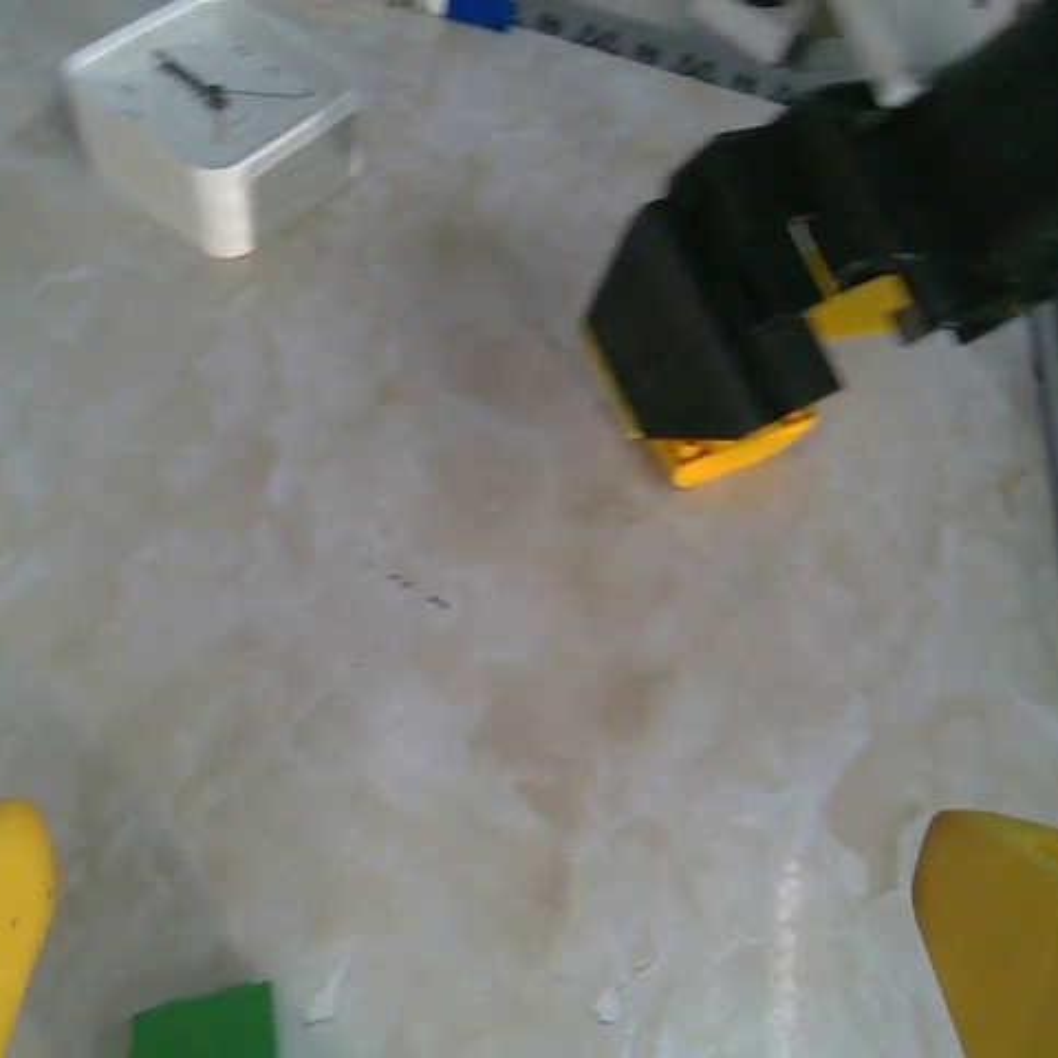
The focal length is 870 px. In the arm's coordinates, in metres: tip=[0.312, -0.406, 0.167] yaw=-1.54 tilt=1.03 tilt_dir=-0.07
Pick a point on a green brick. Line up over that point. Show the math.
Green brick: pixel (208, 1026)
Where the gripper would land: (388, 986)
Error right in the image ≈ -0.040 m
Error up in the image ≈ -0.011 m
Image right, in the arm's axes = (cos(yaw), sin(yaw)) = (cos(-1.54), sin(-1.54)) = (0.031, -1.000)
Image up, in the arm's axes = (-sin(yaw), cos(yaw)) = (1.000, 0.031)
Move = error right × image right + error up × image up = -0.040 × (0.031, -1.000) + (-0.011) × (1.000, 0.031) = (-0.012, 0.040) m
Target = tip + move = (0.312, -0.406) + (-0.012, 0.040) = (0.300, -0.366) m
Distance to move = √((-0.012)² + 0.040²) = 0.042 m
Lined up already (within 0.02 m)? 0.042 ≥ 0.02, so no
